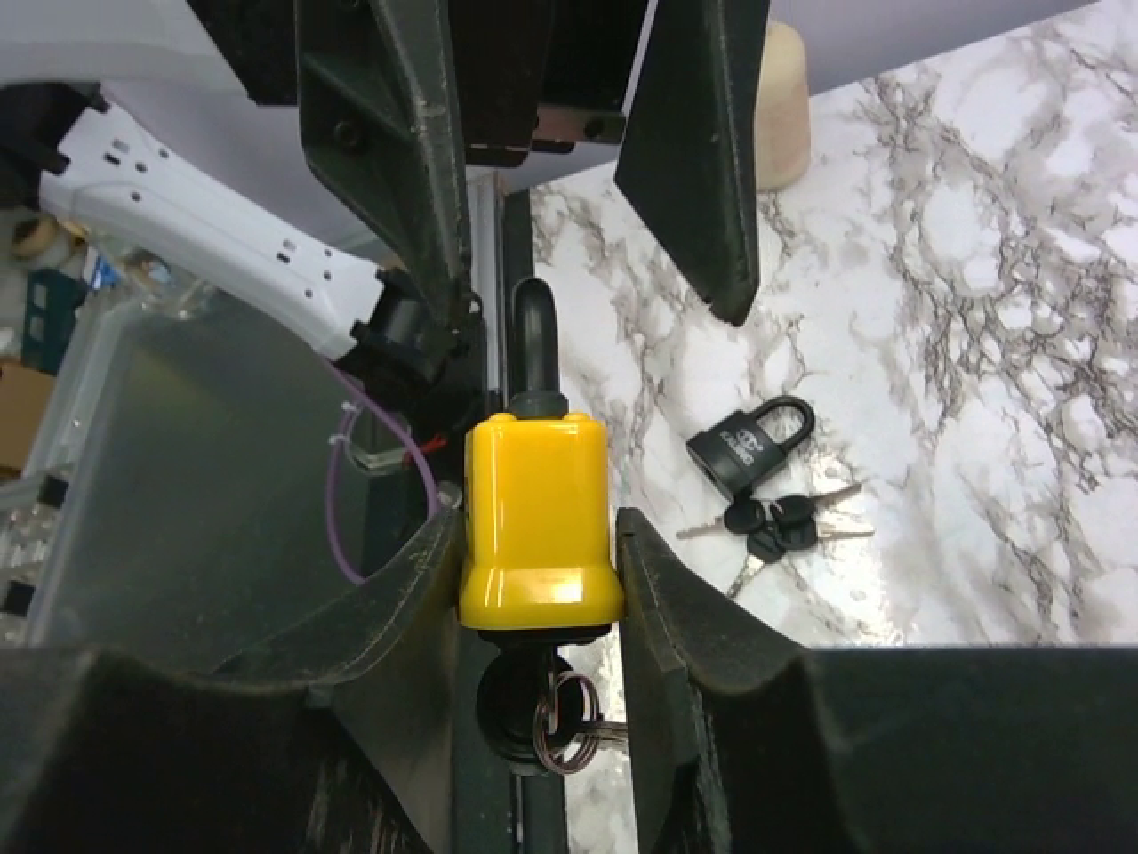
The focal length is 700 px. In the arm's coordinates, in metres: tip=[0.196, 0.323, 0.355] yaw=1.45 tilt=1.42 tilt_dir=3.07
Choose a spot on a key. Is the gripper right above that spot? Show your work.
Key: pixel (744, 516)
Where the gripper would land: (545, 523)
Error right in the image ≈ 0.023 m
Error up in the image ≈ 0.135 m
Image right, in the arm's axes = (cos(yaw), sin(yaw)) = (cos(1.45), sin(1.45)) = (0.121, 0.993)
Image up, in the arm's axes = (-sin(yaw), cos(yaw)) = (-0.993, 0.121)
Move = error right × image right + error up × image up = 0.023 × (0.121, 0.993) + 0.135 × (-0.993, 0.121) = (-0.131, 0.039) m
Target = tip + move = (0.196, 0.323) + (-0.131, 0.039) = (0.065, 0.362) m
Length of the move = √((-0.131)² + 0.039²) = 0.137 m
Lined up (within 0.02 m)? 0.137 ≥ 0.02, so no
